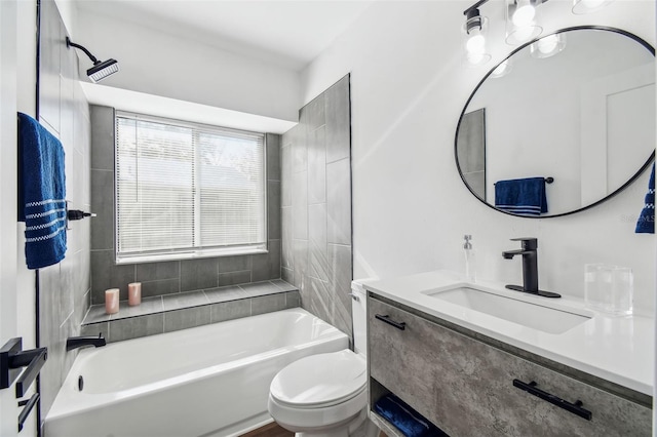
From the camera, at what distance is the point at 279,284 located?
121 inches

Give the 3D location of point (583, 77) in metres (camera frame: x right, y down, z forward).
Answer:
(0.87, -0.48, 1.02)

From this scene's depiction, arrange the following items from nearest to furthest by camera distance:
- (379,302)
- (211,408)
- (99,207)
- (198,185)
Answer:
(379,302) < (211,408) < (99,207) < (198,185)

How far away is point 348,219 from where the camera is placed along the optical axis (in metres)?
2.20

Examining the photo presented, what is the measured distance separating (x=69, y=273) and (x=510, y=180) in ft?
7.68

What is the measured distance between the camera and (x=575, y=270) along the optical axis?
105 centimetres

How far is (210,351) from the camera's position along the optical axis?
2.43 metres

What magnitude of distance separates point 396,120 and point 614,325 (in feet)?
4.49

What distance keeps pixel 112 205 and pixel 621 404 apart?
3100 mm

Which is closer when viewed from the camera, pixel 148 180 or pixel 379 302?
pixel 379 302

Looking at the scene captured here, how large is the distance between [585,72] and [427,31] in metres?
0.83

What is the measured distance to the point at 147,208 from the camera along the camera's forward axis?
270cm

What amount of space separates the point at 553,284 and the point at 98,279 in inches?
121

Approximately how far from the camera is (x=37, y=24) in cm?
122

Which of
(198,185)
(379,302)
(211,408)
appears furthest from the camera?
(198,185)

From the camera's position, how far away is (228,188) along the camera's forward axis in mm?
3094

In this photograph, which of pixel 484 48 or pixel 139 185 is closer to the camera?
pixel 484 48

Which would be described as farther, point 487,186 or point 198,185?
point 198,185

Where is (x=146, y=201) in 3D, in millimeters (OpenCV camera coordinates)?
(-1649, -153, 2695)

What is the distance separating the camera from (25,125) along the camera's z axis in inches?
36.4

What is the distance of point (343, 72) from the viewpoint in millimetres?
2271

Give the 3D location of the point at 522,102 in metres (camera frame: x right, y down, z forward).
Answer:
(0.77, -0.46, 1.19)

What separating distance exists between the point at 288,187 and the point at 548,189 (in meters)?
2.37
